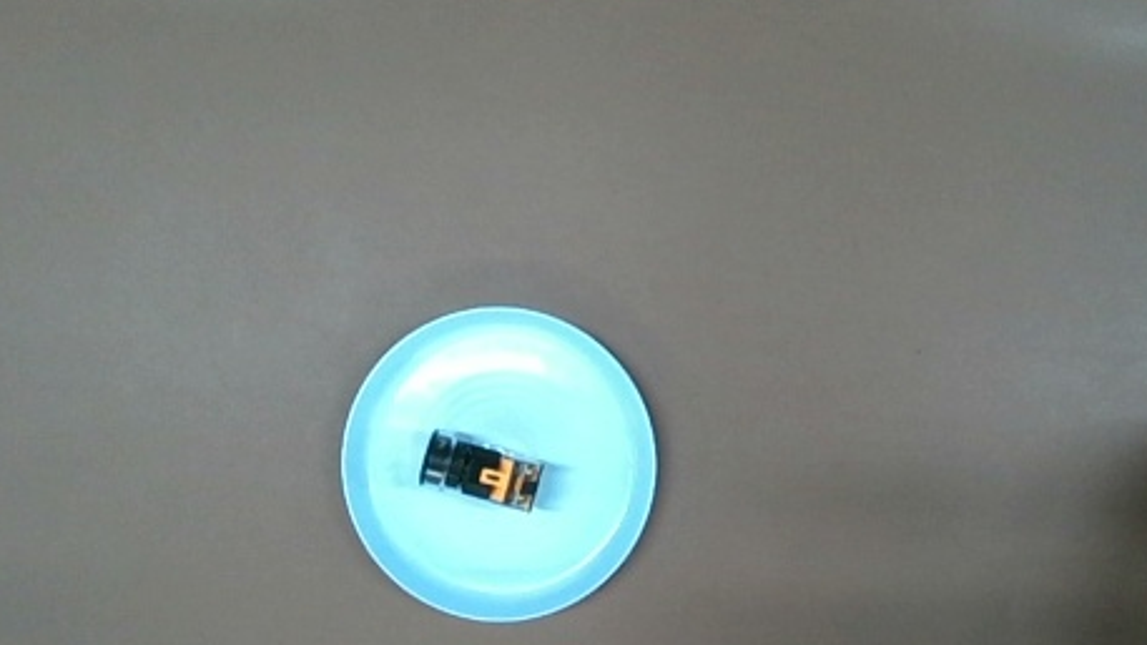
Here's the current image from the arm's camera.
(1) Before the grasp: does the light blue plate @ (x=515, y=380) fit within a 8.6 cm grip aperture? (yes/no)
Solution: No
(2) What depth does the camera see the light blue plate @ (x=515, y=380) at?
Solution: Around 58.3 cm
